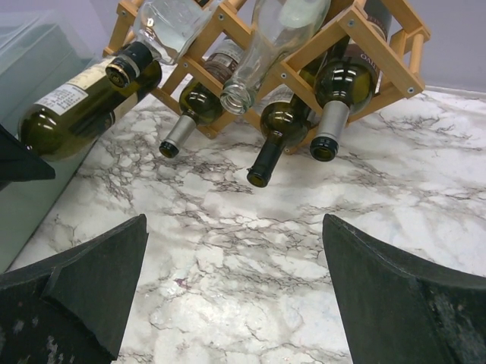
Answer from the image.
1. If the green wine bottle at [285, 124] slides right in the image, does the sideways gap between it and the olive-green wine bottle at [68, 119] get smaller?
no
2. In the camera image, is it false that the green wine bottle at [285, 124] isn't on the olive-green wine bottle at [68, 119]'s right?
yes
